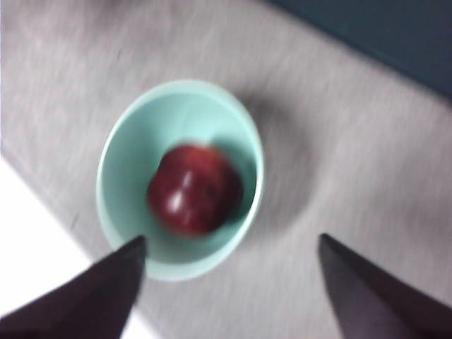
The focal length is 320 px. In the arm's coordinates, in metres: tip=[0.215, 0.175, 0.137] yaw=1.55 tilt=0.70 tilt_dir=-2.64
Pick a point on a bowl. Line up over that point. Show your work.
Bowl: pixel (114, 162)
Going straight down, the gripper lands at: (293, 244)
Error right in the picture ~ -0.113 m
Error up in the picture ~ 0.054 m
Picture right, in the arm's axes = (cos(yaw), sin(yaw)) = (cos(1.55), sin(1.55)) = (0.021, 1.000)
Picture up, in the arm's axes = (-sin(yaw), cos(yaw)) = (-1.000, 0.021)
Move = error right * picture right + error up * picture up = -0.113 * (0.021, 1.000) + 0.054 * (-1.000, 0.021) = (-0.056, -0.112) m
New position = tip + move = (0.215, 0.175) + (-0.056, -0.112) = (0.159, 0.063) m
Distance to move = sqrt((-0.056)**2 + (-0.112)**2) = 0.125 m
Lined up before the move (within 0.02 m)? 0.125 >= 0.02, so no
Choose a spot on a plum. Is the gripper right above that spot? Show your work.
Plum: pixel (194, 189)
Going straight down, the gripper lands at: (293, 244)
Error right in the picture ~ -0.050 m
Error up in the picture ~ 0.032 m
Picture right, in the arm's axes = (cos(yaw), sin(yaw)) = (cos(1.55), sin(1.55)) = (0.021, 1.000)
Picture up, in the arm's axes = (-sin(yaw), cos(yaw)) = (-1.000, 0.021)
Move = error right * picture right + error up * picture up = -0.050 * (0.021, 1.000) + 0.032 * (-1.000, 0.021) = (-0.033, -0.049) m
New position = tip + move = (0.215, 0.175) + (-0.033, -0.049) = (0.182, 0.126) m
Distance to move = sqrt((-0.033)**2 + (-0.049)**2) = 0.059 m
Lined up (within 0.02 m)? 0.059 >= 0.02, so no
